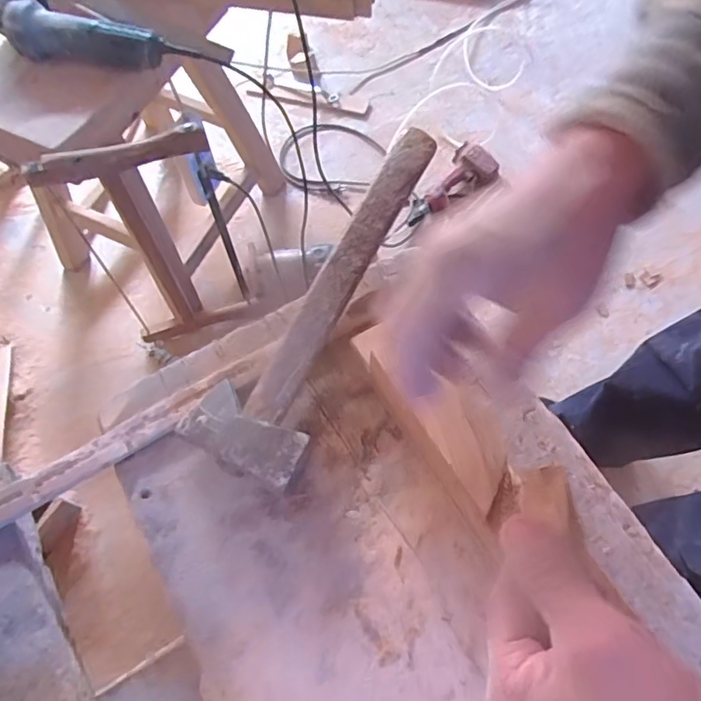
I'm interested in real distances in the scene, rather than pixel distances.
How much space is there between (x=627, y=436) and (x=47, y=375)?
1.112 m

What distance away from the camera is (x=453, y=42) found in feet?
4.979

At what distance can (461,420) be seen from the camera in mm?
343

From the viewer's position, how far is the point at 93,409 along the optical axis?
1.130 metres

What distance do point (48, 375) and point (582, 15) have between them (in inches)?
68.39

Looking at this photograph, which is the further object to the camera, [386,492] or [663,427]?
[663,427]

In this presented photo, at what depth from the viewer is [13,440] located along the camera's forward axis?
1103 millimetres

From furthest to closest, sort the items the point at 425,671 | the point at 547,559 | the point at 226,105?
the point at 226,105, the point at 425,671, the point at 547,559

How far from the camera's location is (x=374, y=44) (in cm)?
151.5

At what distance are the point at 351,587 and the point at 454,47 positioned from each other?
1.546 metres

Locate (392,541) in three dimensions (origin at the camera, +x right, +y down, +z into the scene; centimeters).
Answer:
(2.9, 13.0, 36.8)

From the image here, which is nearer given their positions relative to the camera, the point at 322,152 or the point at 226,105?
the point at 226,105

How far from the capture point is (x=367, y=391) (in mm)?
413

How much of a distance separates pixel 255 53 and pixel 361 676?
149.5 cm

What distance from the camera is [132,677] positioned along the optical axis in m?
0.372

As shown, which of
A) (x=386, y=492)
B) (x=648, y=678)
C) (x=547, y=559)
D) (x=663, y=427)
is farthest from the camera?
(x=663, y=427)

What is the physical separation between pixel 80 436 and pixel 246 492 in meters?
0.883

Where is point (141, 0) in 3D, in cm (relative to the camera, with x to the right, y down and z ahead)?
(-32.7, -54.8, 85.3)

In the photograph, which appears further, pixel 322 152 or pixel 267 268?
pixel 322 152

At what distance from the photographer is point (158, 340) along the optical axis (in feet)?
3.795

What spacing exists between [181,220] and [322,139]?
415 mm

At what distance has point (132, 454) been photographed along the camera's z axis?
393mm

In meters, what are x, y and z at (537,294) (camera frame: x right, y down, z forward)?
(0.085, -0.025, 0.245)
